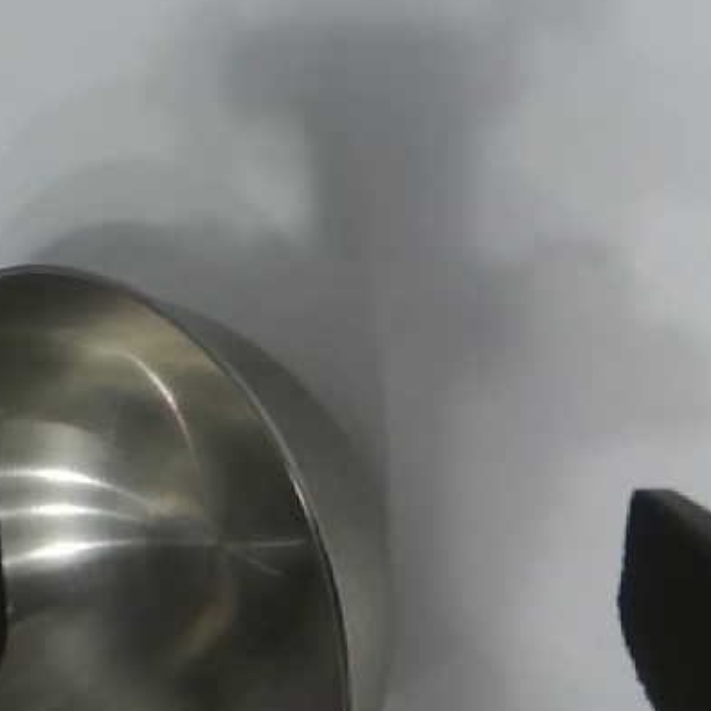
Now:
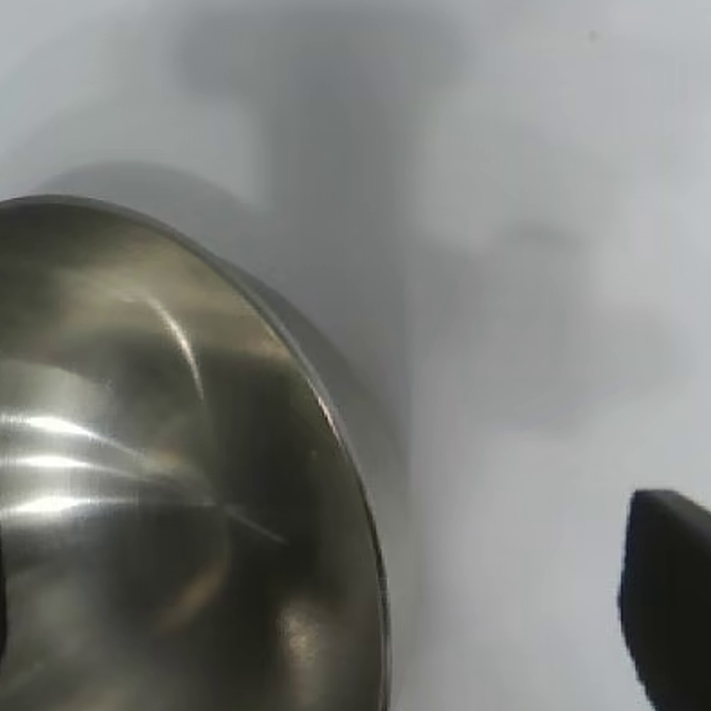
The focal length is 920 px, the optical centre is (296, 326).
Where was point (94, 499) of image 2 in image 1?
[104, 542]
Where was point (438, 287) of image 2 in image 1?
[403, 329]
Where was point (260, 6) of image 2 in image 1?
[228, 76]
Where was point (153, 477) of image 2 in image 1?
[157, 520]
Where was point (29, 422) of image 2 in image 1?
[38, 474]
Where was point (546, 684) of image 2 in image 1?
[523, 702]
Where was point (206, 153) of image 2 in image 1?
[187, 214]
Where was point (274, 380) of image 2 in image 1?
[259, 424]
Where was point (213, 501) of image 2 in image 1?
[213, 540]
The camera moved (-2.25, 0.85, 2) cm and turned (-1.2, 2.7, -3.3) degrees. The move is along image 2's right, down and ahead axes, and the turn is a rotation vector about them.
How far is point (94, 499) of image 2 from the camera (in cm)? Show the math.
Same point in image 1: (104, 542)
Lens distortion: small
Without the rotation = (104, 542) rotated by (1.2, -2.7, 3.3) degrees = (48, 511)
Shift in x = 48 − 94 = -46 px
Pixels from centre = 48 − 296 = -248 px
Depth = (focal length × move right − pixels from centre × move ahead) / shift = (920 × (-2.25) − (-248) × 2) / (-46) = (-2070 − (-496)) / (-46) = -1574 / (-46) = 34.2 cm
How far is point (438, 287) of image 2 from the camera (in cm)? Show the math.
Same point in image 1: (403, 329)
Lens distortion: small
Without the rotation = (403, 329) rotated by (1.2, -2.7, 3.3) degrees = (360, 315)
Shift in x = 360 − 438 = -78 px
Pixels from centre = 360 − 296 = 64 px
Depth = (focal length × move right − pixels from centre × move ahead) / shift = (920 × (-2.25) − 64 × 2) / (-78) = (-2070 − 128) / (-78) = -2198 / (-78) = 28.2 cm
